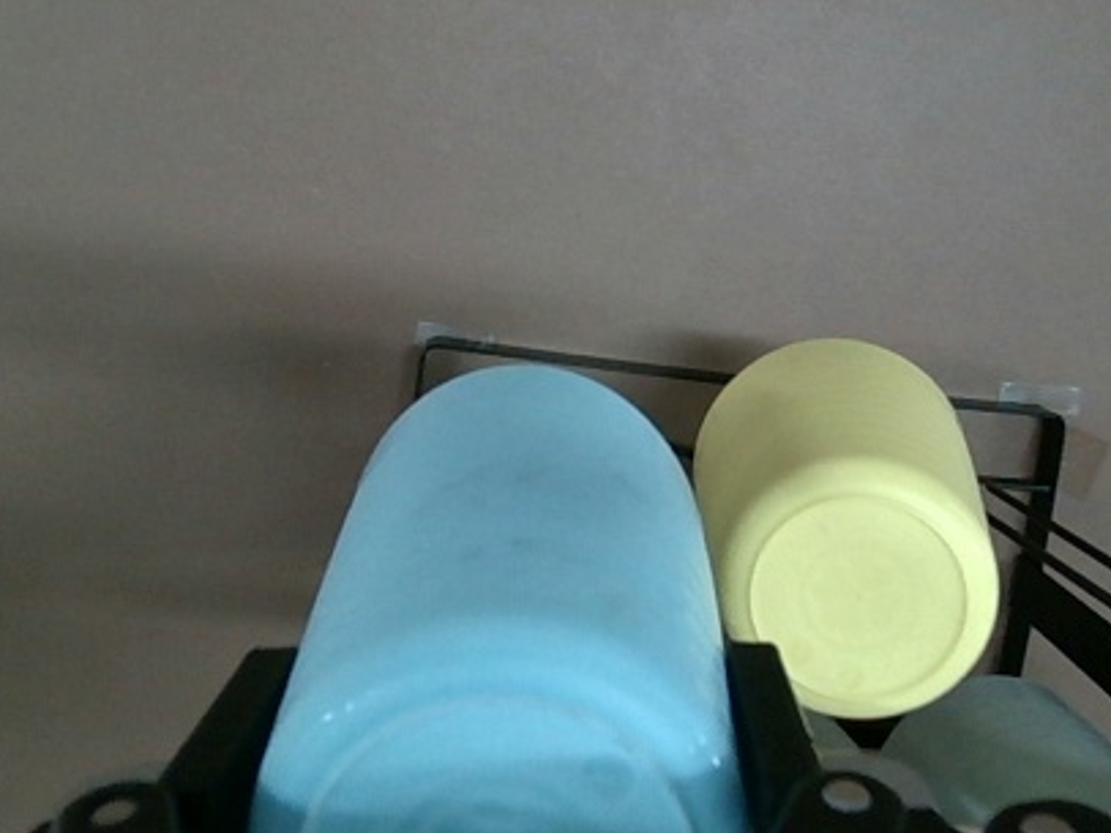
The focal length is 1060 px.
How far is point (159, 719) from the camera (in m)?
0.37
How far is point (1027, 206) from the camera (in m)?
0.38
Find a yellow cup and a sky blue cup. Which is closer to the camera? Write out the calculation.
Yellow cup: pixel (836, 495), depth ≈ 20.7 cm
Sky blue cup: pixel (503, 755), depth ≈ 11.4 cm
Compare the depths: 11.4 < 20.7
Closer: sky blue cup
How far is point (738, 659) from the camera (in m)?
0.15
